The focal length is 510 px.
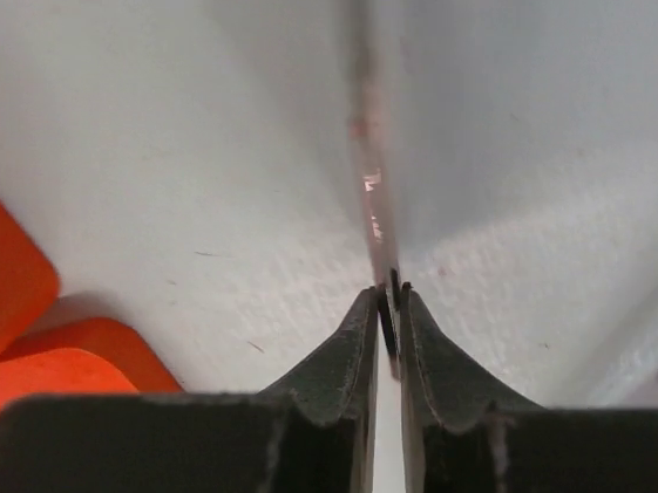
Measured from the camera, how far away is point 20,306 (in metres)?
0.17

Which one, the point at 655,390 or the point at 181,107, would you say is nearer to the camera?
the point at 181,107

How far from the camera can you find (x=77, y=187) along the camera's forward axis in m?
0.17

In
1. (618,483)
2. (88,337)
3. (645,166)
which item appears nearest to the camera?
(618,483)

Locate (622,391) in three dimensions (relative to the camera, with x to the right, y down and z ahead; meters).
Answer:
(0.106, 0.053, 0.171)

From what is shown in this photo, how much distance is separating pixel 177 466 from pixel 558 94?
12.5 centimetres

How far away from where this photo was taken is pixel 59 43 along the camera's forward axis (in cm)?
14.4

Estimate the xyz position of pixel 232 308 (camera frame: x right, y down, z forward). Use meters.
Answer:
(-0.033, 0.022, 0.183)

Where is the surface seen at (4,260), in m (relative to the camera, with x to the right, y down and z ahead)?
(-0.101, 0.004, 0.172)

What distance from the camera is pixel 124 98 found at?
0.488 ft

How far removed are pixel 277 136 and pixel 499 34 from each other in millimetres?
65

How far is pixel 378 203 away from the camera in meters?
0.15

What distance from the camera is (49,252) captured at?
0.18m

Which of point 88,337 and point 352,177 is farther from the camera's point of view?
point 88,337

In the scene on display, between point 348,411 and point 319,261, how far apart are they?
0.10m

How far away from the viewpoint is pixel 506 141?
0.434 feet

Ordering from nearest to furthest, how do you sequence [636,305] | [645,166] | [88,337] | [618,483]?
[618,483]
[645,166]
[636,305]
[88,337]

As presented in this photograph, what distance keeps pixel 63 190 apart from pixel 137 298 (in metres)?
0.04

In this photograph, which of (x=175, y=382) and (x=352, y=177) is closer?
(x=352, y=177)

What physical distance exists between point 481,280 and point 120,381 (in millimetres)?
138

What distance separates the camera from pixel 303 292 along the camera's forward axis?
0.568 feet

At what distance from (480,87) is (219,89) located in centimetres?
7.0

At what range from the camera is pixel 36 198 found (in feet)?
0.57
